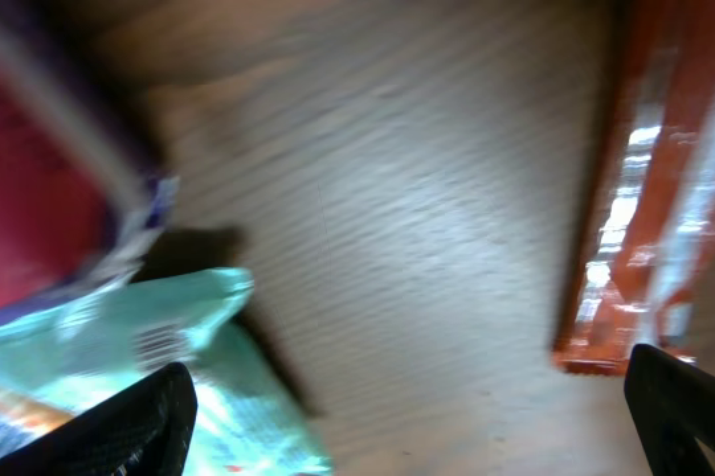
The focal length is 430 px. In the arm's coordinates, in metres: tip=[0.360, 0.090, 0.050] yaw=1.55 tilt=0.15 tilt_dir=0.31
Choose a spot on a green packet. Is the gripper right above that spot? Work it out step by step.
Green packet: pixel (80, 349)
Going straight down, the gripper lands at: (390, 242)
Offset right in the picture ≈ -0.094 m
Offset up in the picture ≈ -0.017 m
Picture right, in the arm's axes = (cos(yaw), sin(yaw)) = (cos(1.55), sin(1.55)) = (0.021, 1.000)
Picture up, in the arm's axes = (-sin(yaw), cos(yaw)) = (-1.000, 0.021)
Move = offset right × picture right + offset up × picture up = -0.094 × (0.021, 1.000) + (-0.017) × (-1.000, 0.021) = (0.015, -0.094) m
Target = tip + move = (0.360, 0.090) + (0.015, -0.094) = (0.375, -0.004) m
Length of the move = √(0.015² + (-0.094)²) = 0.095 m
Lined up (within 0.02 m)? 0.095 ≥ 0.02, so no
